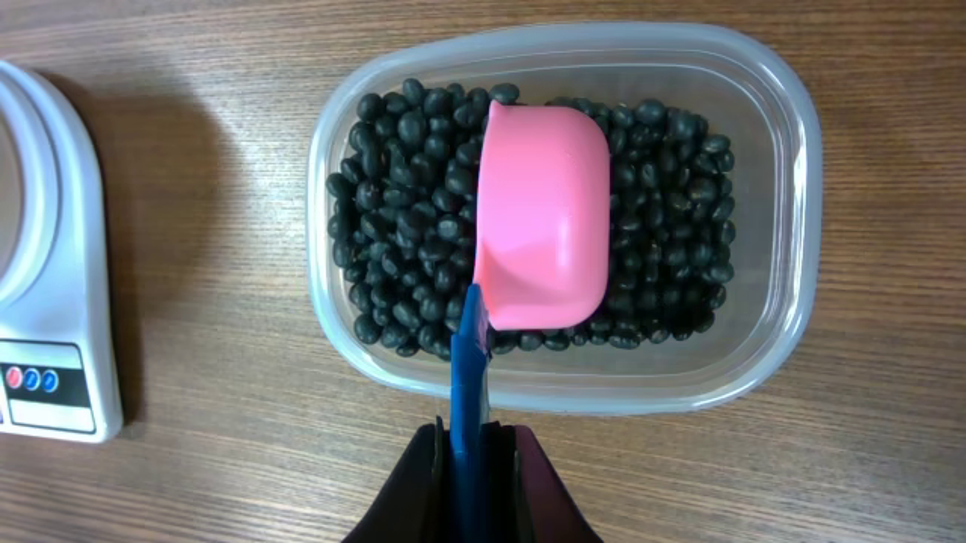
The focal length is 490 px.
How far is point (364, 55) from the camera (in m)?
0.240
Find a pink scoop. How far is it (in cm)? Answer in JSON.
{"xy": [545, 163], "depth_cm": 13.2}
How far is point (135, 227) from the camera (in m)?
0.281
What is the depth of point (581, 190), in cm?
13.3
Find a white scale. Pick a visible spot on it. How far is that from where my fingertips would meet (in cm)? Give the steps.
Where the fingertips would meet: pixel (476, 450), depth ≈ 9.5 cm
White scale: pixel (58, 391), depth ≈ 27.8 cm
Forward = object depth − fingertip depth = 27.8 − 9.5 = 18.3 cm
Right of the fingertips ≈ -24.1 cm
Down from the fingertips ≈ 3.5 cm
Straight-line distance = √(forward² + right² + down²) = √(18.3² + (-24.1)² + 3.5²) = 30.5 cm
